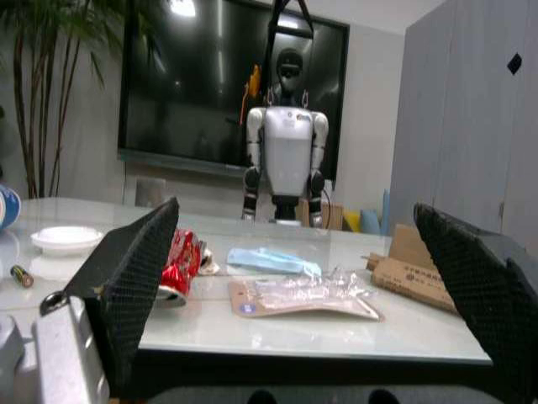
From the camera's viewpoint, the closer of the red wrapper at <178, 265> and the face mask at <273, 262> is the red wrapper.
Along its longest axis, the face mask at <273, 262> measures 168 millimeters.
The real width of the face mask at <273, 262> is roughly 33 millimeters.
